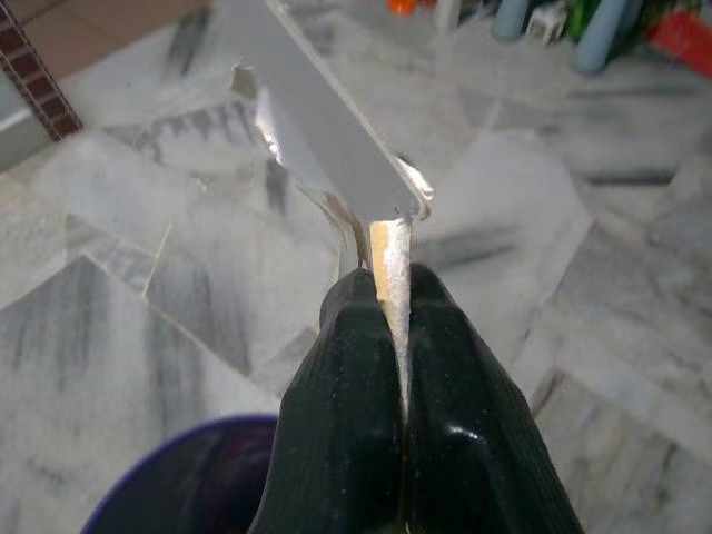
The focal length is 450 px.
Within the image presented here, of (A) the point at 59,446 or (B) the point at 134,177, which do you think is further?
(B) the point at 134,177

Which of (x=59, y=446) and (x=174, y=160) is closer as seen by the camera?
(x=59, y=446)

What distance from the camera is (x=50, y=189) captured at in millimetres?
960

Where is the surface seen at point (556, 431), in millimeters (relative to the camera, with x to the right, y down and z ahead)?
(344, 277, 737)

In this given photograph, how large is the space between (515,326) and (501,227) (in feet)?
0.714

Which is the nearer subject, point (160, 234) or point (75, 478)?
point (75, 478)

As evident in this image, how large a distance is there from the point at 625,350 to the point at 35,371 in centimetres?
105.5

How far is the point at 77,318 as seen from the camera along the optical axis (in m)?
0.830

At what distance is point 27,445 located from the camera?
0.734m

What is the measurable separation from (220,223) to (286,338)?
0.292 metres

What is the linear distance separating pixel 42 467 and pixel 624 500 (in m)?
0.907

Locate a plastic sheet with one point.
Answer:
[323, 134]

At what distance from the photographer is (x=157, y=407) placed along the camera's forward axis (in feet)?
2.518

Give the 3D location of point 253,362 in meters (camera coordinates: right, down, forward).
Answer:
(-0.171, 0.175, 0.797)

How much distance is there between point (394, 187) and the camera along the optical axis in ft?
0.247

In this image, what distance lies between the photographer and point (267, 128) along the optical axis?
4.60 inches

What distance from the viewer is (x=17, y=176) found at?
3.195ft

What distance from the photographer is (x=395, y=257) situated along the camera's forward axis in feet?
0.242
